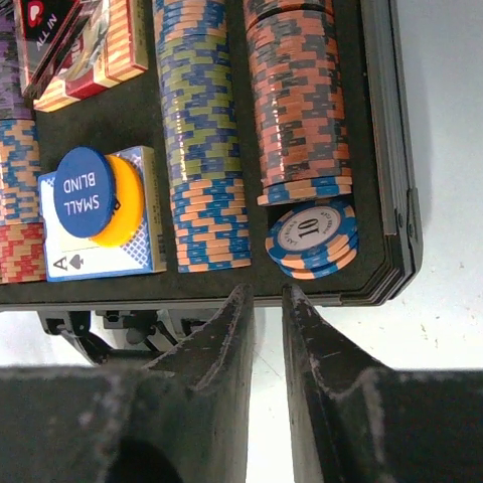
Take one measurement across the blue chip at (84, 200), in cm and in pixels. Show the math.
Real size ~ 4.8 cm
Opposite edges: (84, 147), (84, 237)
Apparent size = 237 - 147 = 90 px
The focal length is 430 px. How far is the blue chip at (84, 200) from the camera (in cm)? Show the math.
Distance = focal length * real size / apparent size = 430 * 4.8 / 90 = 22.9 cm
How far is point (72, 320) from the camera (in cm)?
27.6
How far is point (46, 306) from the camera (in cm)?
27.9
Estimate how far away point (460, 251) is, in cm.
20.2
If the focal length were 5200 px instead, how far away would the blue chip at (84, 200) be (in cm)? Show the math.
Distance = focal length * real size / apparent size = 5200 * 4.8 / 90 = 277.3 cm
